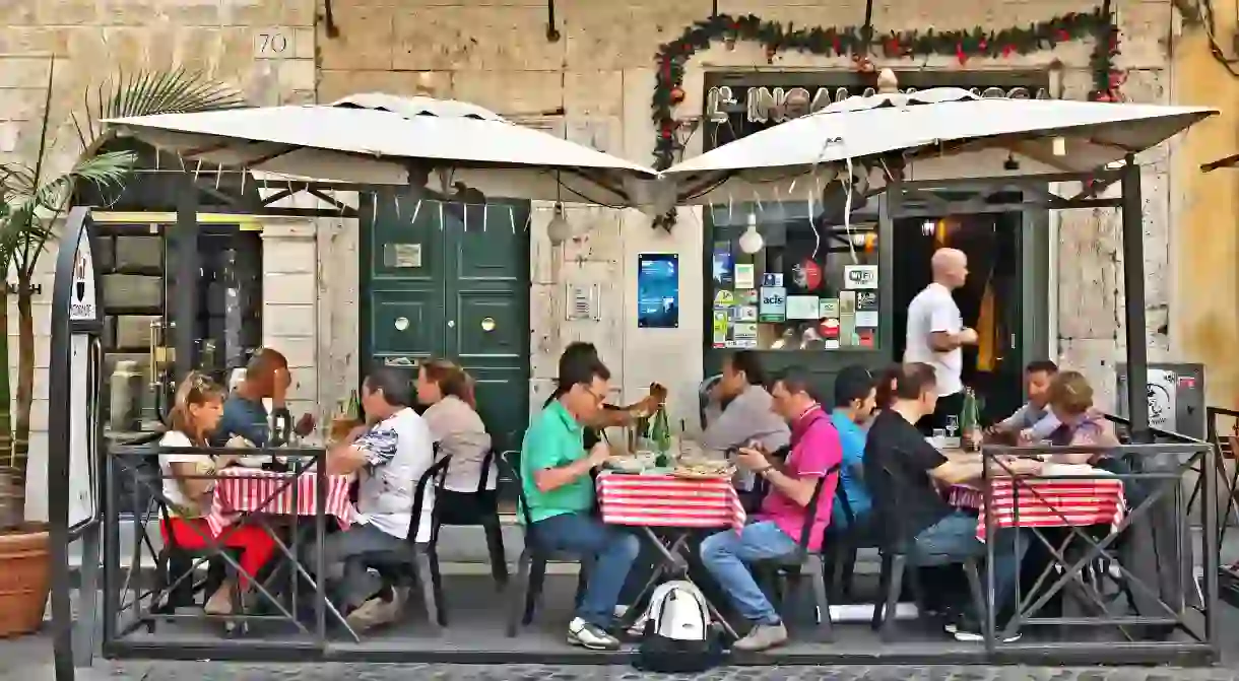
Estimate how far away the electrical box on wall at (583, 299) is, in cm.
951.6
